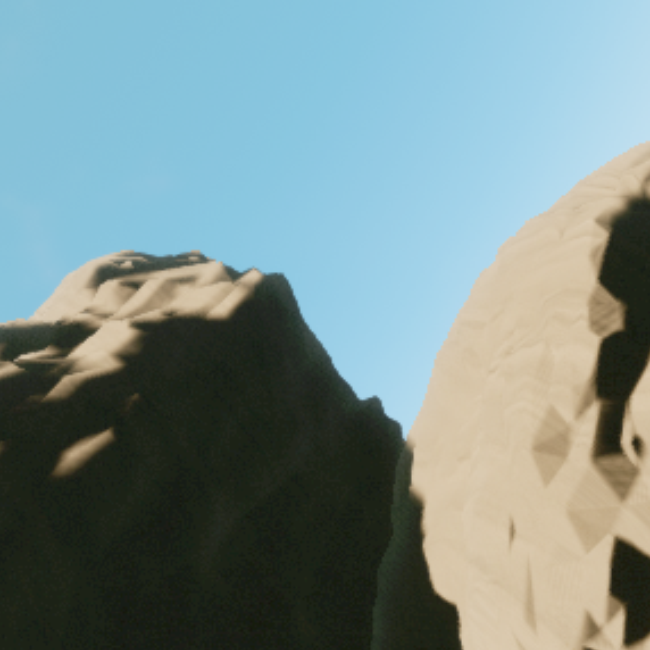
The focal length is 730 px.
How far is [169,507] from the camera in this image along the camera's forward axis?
87.1 feet

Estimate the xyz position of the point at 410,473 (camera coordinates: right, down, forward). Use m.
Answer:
(3.04, 4.83, 25.14)

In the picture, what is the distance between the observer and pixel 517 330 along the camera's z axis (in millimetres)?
19336

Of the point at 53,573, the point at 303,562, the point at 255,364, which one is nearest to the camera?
the point at 53,573

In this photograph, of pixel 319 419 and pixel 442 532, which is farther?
pixel 319 419

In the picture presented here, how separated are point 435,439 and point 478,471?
4762 mm

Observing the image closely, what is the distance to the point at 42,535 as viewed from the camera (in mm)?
24997

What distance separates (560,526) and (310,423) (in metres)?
18.4

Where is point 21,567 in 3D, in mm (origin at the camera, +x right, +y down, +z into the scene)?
(-8547, 6786, 23995)

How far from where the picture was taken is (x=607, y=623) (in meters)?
14.9

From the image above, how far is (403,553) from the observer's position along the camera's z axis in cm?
2283

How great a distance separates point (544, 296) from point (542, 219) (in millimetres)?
5495

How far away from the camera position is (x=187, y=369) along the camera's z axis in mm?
32474

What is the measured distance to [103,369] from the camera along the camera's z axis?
30683 mm

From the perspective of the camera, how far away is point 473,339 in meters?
22.1

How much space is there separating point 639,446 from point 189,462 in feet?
56.7

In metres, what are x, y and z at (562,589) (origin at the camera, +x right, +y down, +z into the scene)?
(5.05, 5.42, 15.49)

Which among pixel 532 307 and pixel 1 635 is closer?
pixel 532 307

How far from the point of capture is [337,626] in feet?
88.4

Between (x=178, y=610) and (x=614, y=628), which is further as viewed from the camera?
(x=178, y=610)

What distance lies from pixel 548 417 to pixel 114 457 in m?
15.9

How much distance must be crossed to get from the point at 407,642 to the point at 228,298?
18.6 m

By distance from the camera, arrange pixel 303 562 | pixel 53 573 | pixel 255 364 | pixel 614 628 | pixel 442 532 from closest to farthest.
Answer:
pixel 614 628 < pixel 442 532 < pixel 53 573 < pixel 303 562 < pixel 255 364
